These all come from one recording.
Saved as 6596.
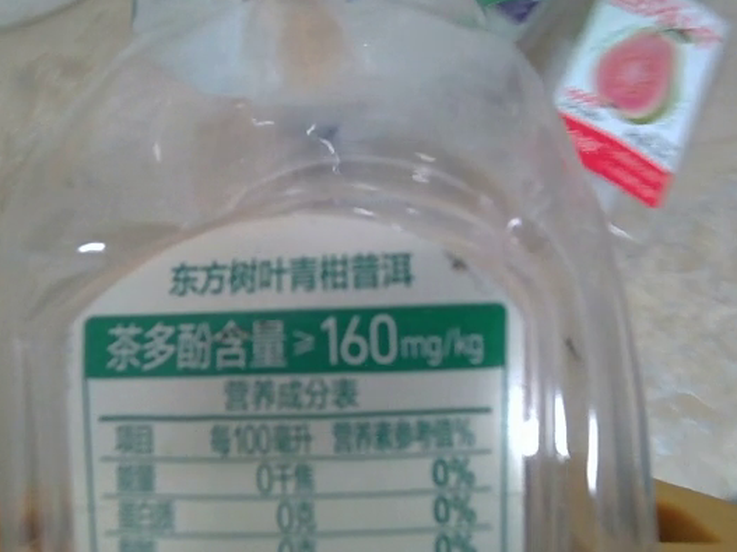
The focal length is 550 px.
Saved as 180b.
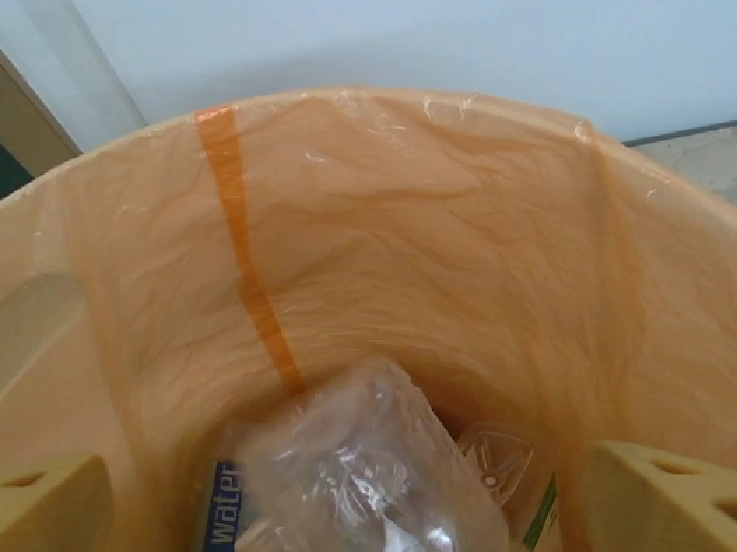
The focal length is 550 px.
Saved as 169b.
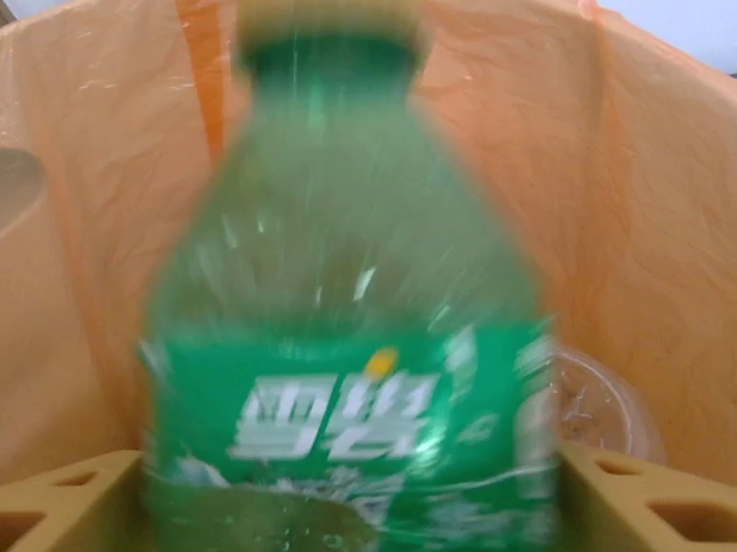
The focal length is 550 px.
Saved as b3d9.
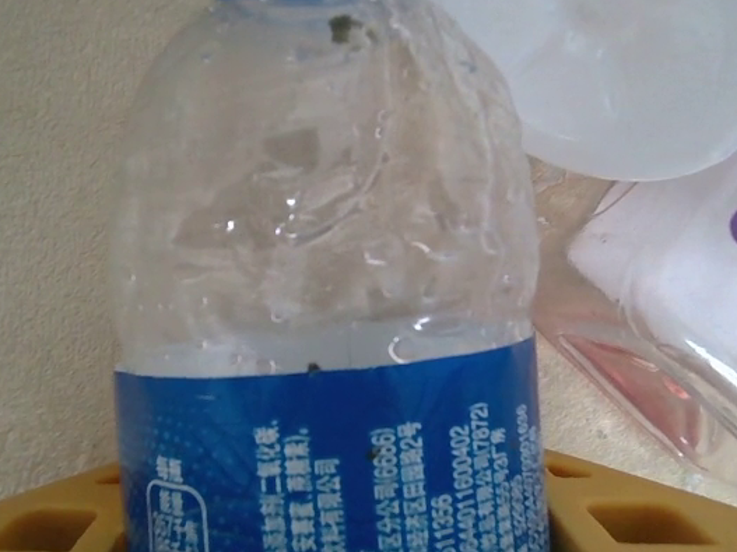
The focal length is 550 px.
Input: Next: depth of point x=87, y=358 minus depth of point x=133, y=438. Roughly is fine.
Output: Point x=87, y=358 is 4 cm farther back.
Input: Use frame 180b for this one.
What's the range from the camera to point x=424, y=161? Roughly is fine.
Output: It's about 17 cm away.
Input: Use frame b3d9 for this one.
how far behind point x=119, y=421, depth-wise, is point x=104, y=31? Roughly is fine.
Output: Roughly 3 cm farther from the camera.
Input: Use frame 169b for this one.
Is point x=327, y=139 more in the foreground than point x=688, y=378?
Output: yes
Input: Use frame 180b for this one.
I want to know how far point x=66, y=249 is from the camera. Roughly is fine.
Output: About 17 cm.
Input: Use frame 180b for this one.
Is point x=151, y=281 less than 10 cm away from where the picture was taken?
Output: no
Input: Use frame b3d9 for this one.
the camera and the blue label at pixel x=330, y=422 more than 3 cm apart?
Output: yes
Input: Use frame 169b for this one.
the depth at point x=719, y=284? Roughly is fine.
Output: The camera is 14 cm from point x=719, y=284.
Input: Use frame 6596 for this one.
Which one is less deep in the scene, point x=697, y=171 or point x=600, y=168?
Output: Closer: point x=600, y=168
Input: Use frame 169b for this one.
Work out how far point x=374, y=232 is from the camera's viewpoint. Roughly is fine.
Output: About 8 cm.
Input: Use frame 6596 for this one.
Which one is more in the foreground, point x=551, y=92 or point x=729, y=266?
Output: Point x=551, y=92, by the look of it.
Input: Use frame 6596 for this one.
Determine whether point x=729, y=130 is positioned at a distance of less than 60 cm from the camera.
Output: yes
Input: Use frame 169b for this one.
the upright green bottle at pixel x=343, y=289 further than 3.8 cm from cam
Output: yes
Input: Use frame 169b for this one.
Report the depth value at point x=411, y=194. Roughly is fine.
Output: Close to 8 cm.
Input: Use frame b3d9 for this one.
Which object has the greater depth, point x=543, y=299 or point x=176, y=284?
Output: Point x=543, y=299 is the more distant one.
